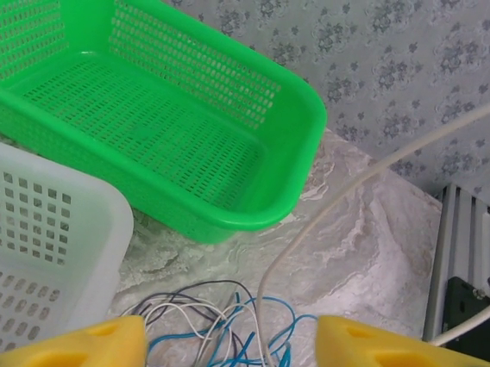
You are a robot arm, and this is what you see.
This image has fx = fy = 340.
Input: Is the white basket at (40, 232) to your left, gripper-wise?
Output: Yes.
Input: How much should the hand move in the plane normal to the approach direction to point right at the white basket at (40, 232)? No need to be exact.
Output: Left 15 cm; down 6 cm.
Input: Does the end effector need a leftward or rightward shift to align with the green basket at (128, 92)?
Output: Left.
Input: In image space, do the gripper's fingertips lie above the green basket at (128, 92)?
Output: No.
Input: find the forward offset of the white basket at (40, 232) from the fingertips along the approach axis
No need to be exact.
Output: 16 cm.
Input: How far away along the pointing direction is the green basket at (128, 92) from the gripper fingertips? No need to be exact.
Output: 40 cm.
